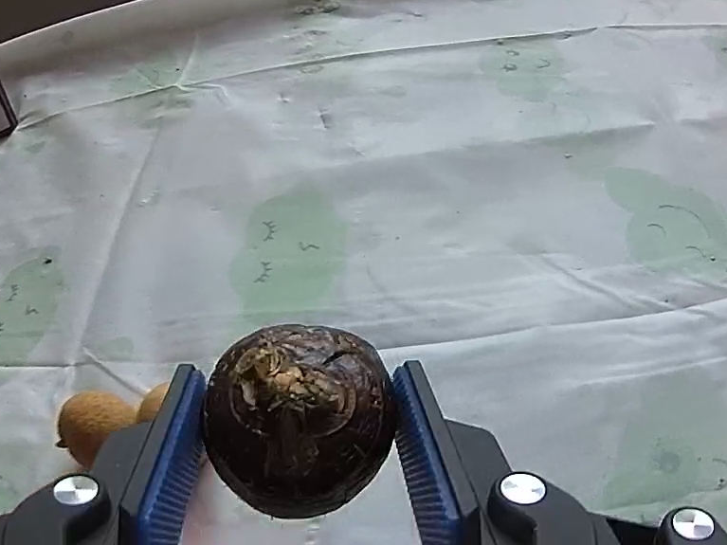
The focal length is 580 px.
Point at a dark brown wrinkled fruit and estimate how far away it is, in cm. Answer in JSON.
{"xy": [296, 402], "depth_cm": 9.6}
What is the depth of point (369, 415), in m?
0.100
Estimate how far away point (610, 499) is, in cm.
12.9
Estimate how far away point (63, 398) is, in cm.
19.7
